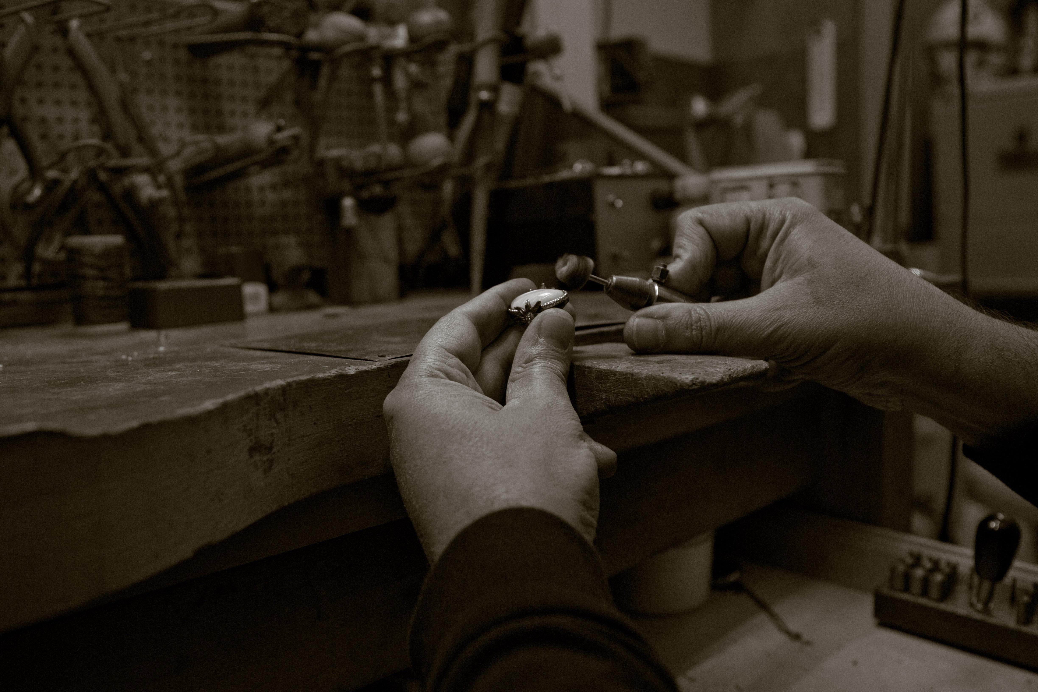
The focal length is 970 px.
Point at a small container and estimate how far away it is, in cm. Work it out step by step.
Location: (667, 580)
Edges: (617, 604), (712, 557)
Size in the image = √((712 − 617)² + (604 − 557)²) = 106 px
Real size ≈ 9.0 cm
Distance from the camera = focal length × real size / size in the image = 970 × 9.0 / 106 = 82.4 cm
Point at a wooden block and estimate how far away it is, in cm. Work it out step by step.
Location: (185, 302)
Edges: (130, 306), (241, 299)
Size in the image = √((241 − 130)² + (306 − 299)²) = 111 px
Real size ≈ 8.6 cm
Distance from the camera = focal length × real size / size in the image = 970 × 8.6 / 111 = 75.2 cm
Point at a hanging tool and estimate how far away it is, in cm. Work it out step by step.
Location: (123, 139)
Edges: (77, 19), (162, 276)
Size in the image = √((162 − 77)² + (276 − 19)²) = 271 px
Real size ≈ 21.7 cm
Distance from the camera = focal length × real size / size in the image = 970 × 21.7 / 271 = 77.7 cm
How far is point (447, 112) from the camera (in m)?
1.06
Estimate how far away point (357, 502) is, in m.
0.53
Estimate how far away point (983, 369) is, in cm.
58.1
